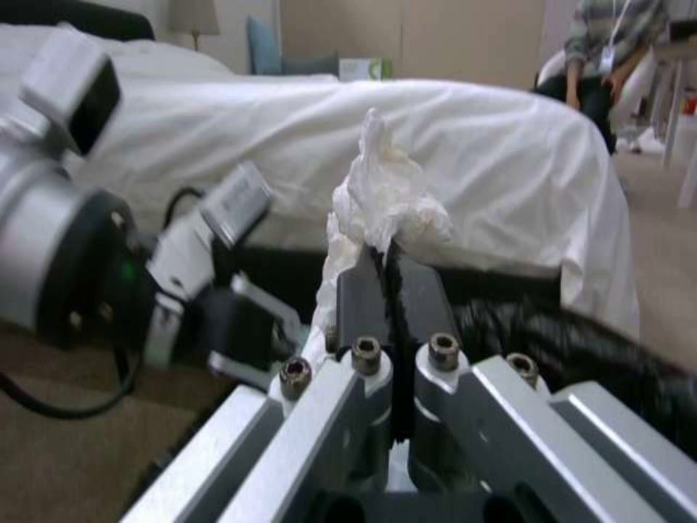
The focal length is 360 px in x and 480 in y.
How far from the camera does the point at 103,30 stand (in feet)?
5.999

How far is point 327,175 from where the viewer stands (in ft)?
2.059

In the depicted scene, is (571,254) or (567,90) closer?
(571,254)

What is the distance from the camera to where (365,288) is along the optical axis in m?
0.116

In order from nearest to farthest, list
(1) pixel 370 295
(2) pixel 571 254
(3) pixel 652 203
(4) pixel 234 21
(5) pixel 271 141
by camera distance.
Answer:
(1) pixel 370 295
(2) pixel 571 254
(5) pixel 271 141
(3) pixel 652 203
(4) pixel 234 21

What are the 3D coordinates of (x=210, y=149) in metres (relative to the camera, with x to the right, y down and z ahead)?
(-0.254, -0.155, 0.653)

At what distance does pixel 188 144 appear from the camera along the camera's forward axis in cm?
66.4

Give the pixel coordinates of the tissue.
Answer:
[384, 196]

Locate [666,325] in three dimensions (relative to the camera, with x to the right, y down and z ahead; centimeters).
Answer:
(105.0, 15.9, 116.1)

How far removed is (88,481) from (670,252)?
2.277 meters

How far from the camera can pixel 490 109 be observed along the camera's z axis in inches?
23.64

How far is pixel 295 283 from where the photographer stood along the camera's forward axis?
71.8 centimetres

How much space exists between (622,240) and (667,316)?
2.984 feet

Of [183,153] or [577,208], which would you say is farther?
[183,153]

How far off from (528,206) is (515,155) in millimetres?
65

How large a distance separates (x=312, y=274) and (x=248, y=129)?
23.5cm

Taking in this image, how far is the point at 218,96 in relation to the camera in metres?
0.669

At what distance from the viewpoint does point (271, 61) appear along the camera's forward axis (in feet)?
10.421
